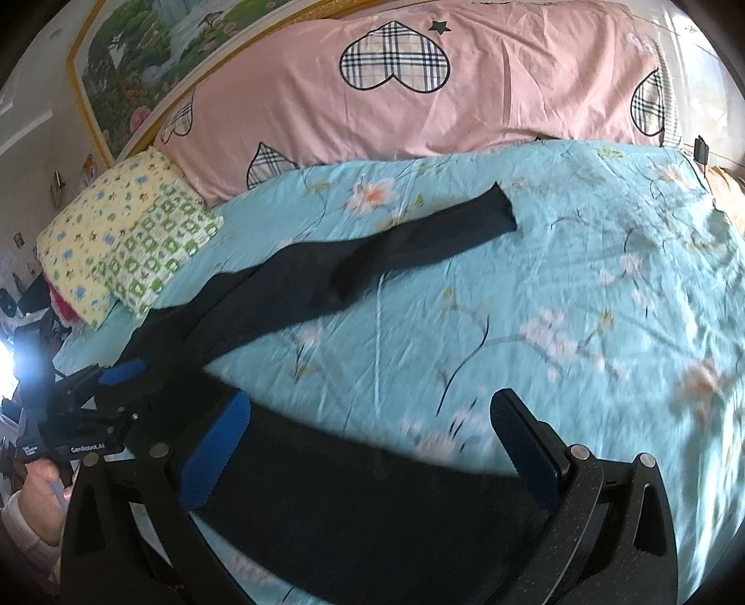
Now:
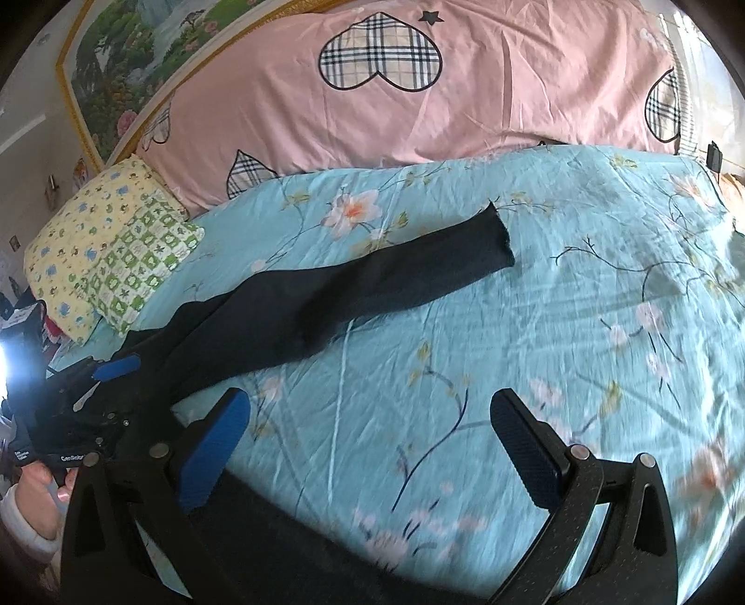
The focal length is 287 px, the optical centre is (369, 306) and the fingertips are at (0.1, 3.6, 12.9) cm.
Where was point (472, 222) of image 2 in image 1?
[481, 198]
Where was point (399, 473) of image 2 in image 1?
[439, 384]
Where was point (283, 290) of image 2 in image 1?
[314, 258]
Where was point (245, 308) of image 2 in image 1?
[276, 276]
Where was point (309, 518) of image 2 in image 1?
[358, 435]
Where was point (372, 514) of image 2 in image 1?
[419, 421]
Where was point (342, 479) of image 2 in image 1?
[387, 395]
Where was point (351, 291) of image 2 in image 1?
[380, 254]
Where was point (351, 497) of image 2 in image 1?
[398, 409]
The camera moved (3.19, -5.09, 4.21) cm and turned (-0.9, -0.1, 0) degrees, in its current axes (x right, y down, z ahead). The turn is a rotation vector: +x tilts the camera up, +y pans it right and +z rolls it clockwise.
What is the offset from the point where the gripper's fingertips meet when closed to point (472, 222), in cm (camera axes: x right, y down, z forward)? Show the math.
Match in image 1: (481, 198)
Lens distortion: too large to triangulate
Depth ≈ 25.2 cm
Right of the camera ≈ 9.8 cm
Down from the camera ≈ -8.0 cm
From the fingertips = (right, down, depth) − fingertips = (9.8, -8.0, 25.2) − (0.1, 3.6, 12.9) = (9.7, -11.6, 12.3) cm
Would closing now pinch that exact spot? no
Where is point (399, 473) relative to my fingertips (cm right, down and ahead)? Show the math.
Match in image 1: (439, 384)
Lens distortion: too large to triangulate
Depth ≈ 15.4 cm
Right of the camera ≈ 1.8 cm
Down from the camera ≈ 10.3 cm
From the fingertips = (right, down, depth) − fingertips = (1.8, 10.3, 15.4) − (0.1, 3.6, 12.9) = (1.7, 6.7, 2.5) cm
Would closing now pinch that exact spot? no
